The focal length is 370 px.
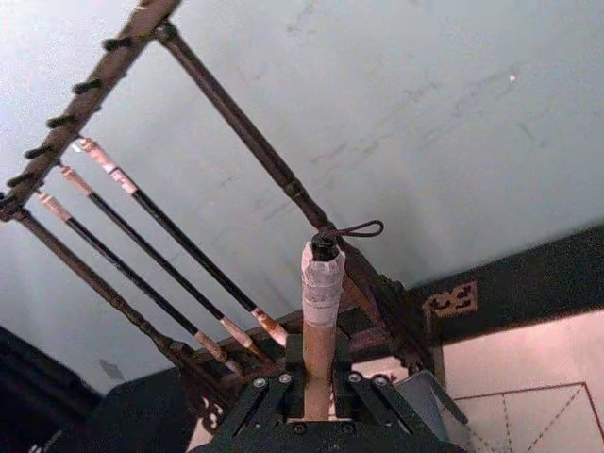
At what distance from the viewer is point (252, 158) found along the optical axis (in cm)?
38.7

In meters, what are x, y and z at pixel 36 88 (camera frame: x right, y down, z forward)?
(-0.295, -0.155, 0.412)

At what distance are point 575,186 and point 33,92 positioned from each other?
0.56m

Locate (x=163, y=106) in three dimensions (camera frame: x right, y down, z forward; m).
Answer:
(-0.140, -0.124, 0.380)

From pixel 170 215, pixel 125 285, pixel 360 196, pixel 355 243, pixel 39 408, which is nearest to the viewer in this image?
pixel 360 196

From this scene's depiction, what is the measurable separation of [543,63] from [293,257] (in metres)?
0.31

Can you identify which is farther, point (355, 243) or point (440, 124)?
point (355, 243)

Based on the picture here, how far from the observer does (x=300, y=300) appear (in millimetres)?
500

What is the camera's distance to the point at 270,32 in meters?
0.31

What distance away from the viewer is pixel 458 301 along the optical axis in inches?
14.06

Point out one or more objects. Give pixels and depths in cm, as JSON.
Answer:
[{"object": "handle", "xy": [321, 311], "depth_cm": 13.7}]

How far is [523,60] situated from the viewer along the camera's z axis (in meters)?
0.27

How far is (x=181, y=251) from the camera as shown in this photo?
50.9 centimetres

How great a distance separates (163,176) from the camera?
43.6 cm

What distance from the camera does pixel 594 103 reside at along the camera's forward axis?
0.27m

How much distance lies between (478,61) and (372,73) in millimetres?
80

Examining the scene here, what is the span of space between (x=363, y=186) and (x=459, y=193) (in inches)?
3.50

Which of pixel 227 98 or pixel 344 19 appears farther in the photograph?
pixel 344 19
